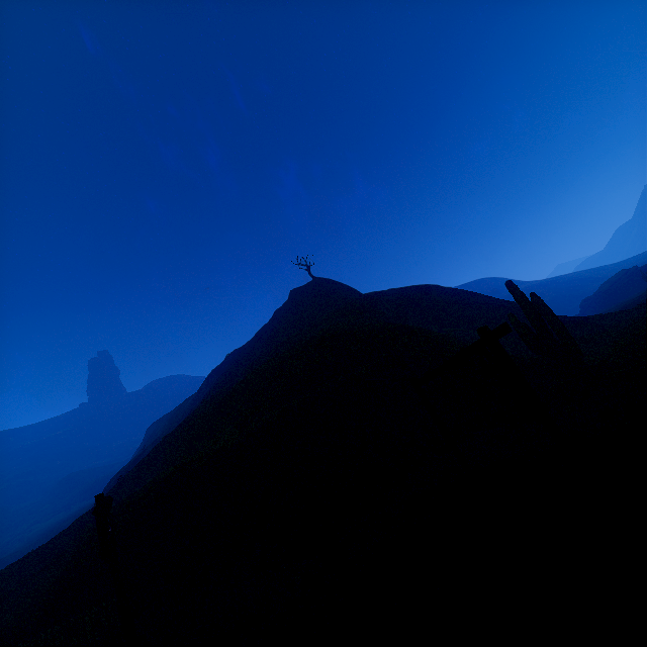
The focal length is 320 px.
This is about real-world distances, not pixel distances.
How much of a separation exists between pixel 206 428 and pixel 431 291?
24.2 meters

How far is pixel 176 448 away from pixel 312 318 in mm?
18682

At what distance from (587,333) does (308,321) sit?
23.1m

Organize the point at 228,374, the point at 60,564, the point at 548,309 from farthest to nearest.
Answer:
the point at 228,374 > the point at 60,564 > the point at 548,309

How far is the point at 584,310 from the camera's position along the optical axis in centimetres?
7200

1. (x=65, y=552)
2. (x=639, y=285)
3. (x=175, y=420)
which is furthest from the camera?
(x=639, y=285)

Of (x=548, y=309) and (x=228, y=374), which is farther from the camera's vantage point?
(x=228, y=374)

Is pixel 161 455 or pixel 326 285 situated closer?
pixel 161 455

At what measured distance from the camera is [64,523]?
6166cm

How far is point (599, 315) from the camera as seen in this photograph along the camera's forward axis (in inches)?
982

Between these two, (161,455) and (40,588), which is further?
(161,455)

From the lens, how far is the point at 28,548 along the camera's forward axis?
55.5 metres

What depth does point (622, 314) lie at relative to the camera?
2248 cm

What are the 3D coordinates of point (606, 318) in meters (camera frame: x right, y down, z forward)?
(20.14, -0.32, 23.06)

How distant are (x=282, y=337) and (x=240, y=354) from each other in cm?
1083

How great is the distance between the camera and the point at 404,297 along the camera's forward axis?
1261 inches

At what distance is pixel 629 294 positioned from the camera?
62.9 meters

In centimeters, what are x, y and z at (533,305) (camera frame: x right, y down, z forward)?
(814, -69, 1255)

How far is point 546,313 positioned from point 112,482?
50.1 metres

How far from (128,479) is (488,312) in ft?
105

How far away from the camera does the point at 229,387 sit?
93.2 feet

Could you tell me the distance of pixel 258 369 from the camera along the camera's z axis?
62.5ft

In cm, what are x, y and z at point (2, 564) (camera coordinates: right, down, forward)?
(-5224, 3925, 5266)
